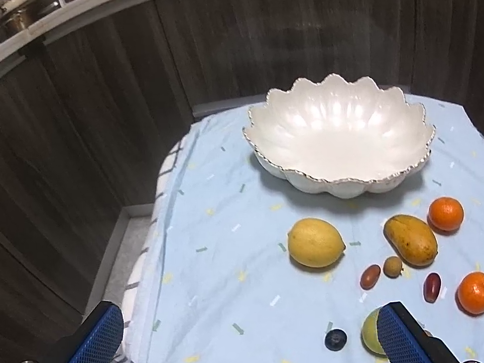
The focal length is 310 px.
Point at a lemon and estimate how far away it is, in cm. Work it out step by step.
Position in the image: (316, 243)
Edges: (295, 224), (333, 262)
Size in the image = √((333 − 295)² + (262 − 224)²) = 54 px
Real size ≈ 6.0 cm
Depth = focal length × real size / size in the image = 310 × 6.0 / 54 = 34.4 cm
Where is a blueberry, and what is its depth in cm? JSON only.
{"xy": [335, 338], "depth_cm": 27.7}
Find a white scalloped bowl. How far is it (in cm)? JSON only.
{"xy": [335, 136], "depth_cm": 49.4}
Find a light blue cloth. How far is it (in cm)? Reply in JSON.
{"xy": [229, 325], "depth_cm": 31.6}
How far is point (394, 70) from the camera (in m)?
0.645
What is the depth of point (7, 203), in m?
0.560
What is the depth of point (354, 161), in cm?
44.5
